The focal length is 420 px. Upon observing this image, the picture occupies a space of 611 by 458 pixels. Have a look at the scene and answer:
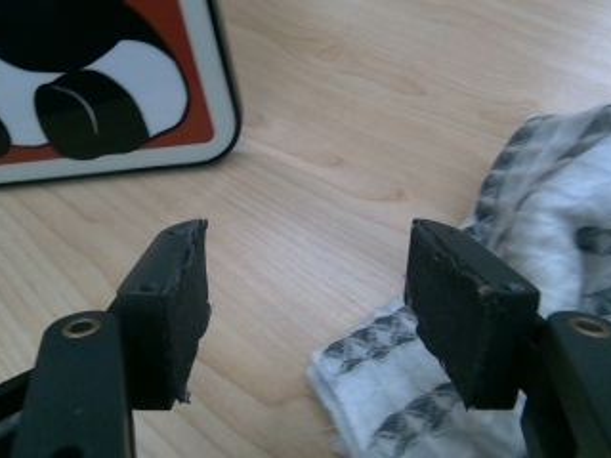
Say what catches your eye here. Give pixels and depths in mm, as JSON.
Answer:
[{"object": "cloth", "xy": [577, 229], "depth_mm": 114}]

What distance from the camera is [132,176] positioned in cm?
21.2

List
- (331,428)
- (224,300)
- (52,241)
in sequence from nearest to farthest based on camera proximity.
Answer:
(331,428) → (224,300) → (52,241)

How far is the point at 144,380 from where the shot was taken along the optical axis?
6.3 cm

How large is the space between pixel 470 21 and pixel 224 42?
5.72 inches

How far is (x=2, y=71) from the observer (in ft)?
0.555

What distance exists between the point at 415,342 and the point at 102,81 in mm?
165

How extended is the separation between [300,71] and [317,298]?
12.9 cm

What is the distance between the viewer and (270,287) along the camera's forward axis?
0.591ft

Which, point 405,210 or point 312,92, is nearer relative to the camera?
point 405,210

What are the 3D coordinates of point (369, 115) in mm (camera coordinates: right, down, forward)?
(32, -58, 213)

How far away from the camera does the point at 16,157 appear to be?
0.201 meters

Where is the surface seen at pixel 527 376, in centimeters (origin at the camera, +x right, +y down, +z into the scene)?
(3.7, 2.5, 7.2)

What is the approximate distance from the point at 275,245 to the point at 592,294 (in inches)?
4.54

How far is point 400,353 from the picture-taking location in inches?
5.68

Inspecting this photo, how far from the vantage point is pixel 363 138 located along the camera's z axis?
20.8 centimetres

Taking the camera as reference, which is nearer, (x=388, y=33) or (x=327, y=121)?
(x=327, y=121)

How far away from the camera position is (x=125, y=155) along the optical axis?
0.659 ft
